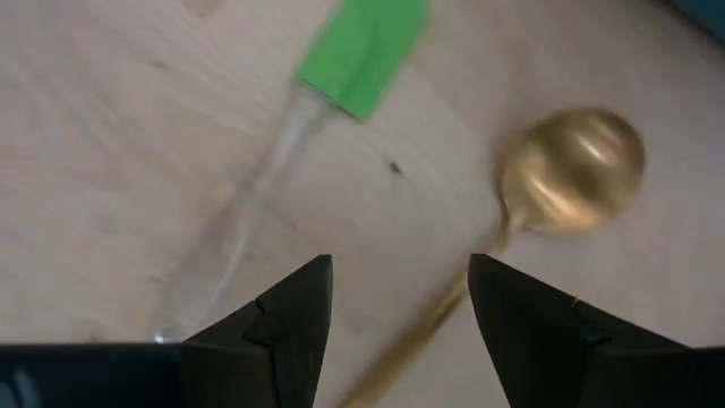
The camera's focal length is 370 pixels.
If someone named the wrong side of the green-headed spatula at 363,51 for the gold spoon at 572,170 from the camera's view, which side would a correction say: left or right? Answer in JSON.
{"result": "right"}
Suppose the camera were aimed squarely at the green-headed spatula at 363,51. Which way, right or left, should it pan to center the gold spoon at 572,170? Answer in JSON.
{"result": "right"}
